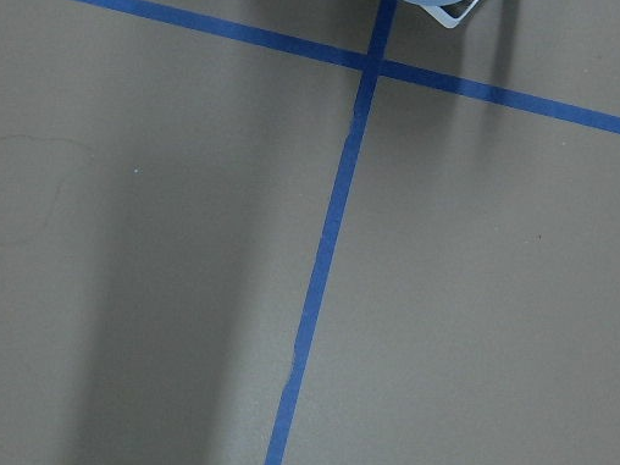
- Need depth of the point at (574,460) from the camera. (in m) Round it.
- 0.36 m
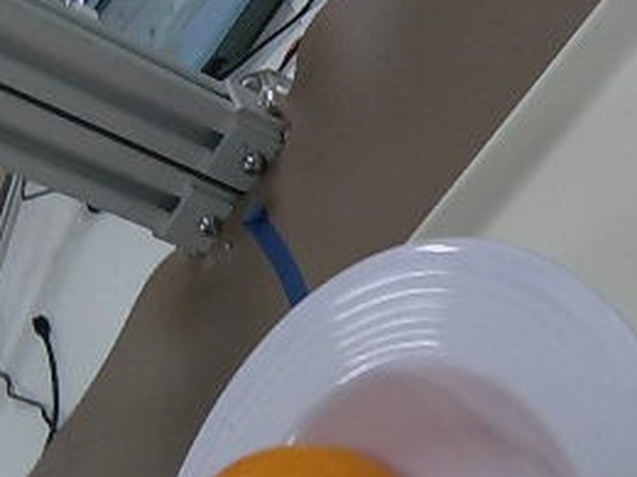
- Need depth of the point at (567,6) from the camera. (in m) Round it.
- 0.34 m
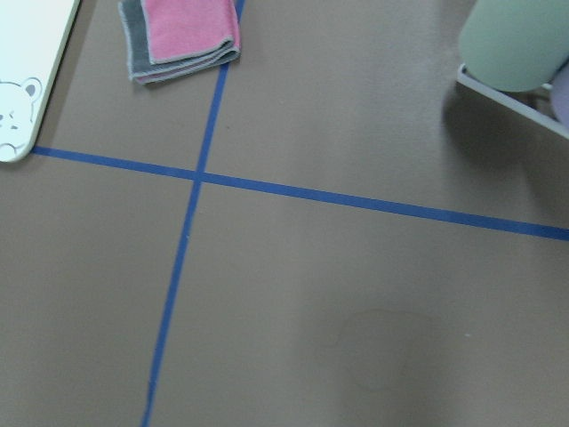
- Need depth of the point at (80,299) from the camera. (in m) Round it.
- 0.45 m
